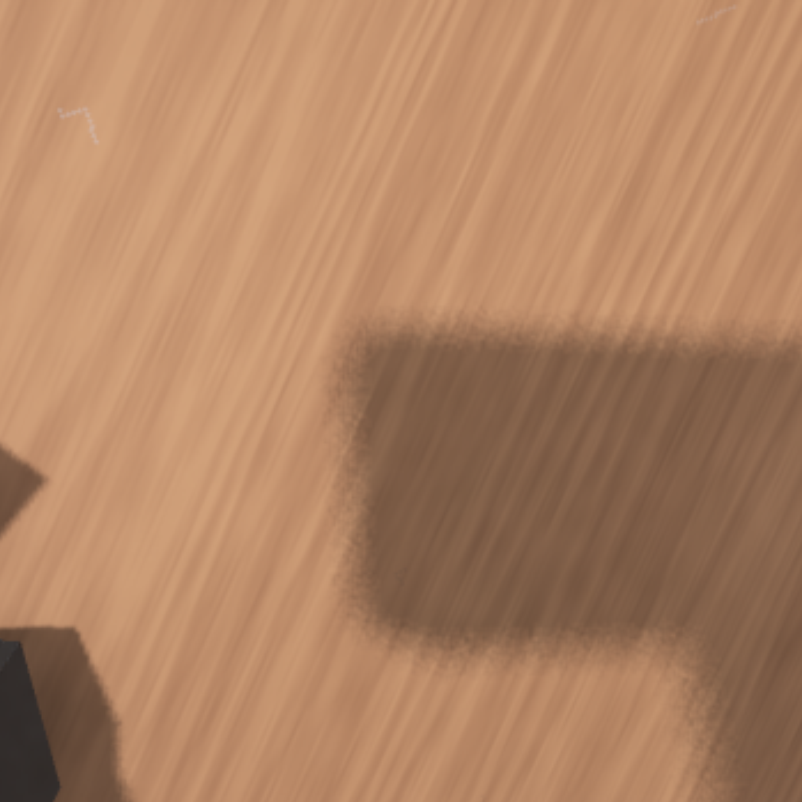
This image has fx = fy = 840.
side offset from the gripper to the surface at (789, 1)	Right by 43mm.
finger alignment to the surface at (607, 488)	Right by 21mm, up by 13mm.
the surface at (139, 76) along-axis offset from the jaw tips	27mm.
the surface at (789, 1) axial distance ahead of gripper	45mm.
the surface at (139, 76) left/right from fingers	Left by 30mm.
